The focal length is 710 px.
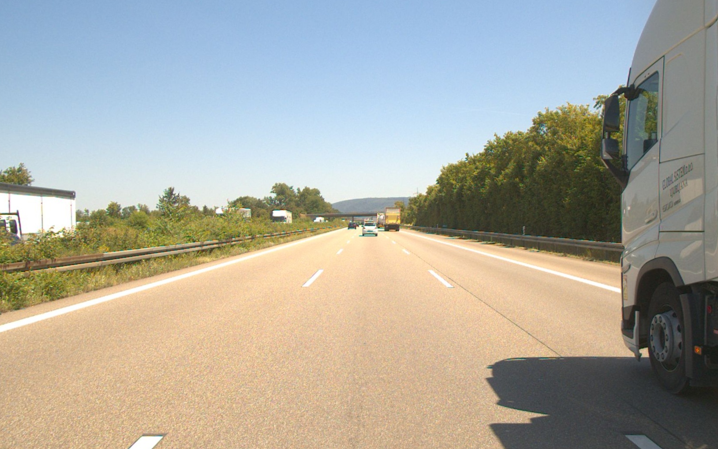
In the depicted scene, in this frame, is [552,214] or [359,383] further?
[552,214]

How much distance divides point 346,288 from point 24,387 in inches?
408

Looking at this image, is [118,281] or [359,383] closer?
[359,383]

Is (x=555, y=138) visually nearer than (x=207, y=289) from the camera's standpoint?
No

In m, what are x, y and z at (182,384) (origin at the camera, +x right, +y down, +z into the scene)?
(-1.65, 1.43, 6.74)

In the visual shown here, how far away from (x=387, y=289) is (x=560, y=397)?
9936 mm

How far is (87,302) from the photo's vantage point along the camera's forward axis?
13.5m

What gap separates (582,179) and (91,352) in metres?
34.8

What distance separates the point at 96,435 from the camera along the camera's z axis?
17.1 feet

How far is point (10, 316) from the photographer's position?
11.6m

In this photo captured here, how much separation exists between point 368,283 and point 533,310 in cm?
622

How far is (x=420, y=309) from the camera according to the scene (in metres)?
12.5

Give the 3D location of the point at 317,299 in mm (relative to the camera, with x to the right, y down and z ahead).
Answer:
(-814, 1422, 14230)

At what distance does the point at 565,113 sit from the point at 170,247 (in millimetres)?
29345

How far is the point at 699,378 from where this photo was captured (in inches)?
234

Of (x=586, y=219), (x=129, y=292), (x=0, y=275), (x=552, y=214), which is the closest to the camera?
(x=0, y=275)

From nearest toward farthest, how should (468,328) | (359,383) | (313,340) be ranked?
(359,383) < (313,340) < (468,328)

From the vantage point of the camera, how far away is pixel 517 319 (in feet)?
37.0

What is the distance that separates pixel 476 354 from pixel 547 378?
1318 millimetres

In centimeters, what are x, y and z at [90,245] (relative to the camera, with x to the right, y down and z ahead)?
(-752, 54, 2023)

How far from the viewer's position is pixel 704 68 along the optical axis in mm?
5977

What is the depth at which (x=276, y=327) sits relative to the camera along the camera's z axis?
1038 cm

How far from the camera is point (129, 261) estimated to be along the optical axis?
1972 centimetres
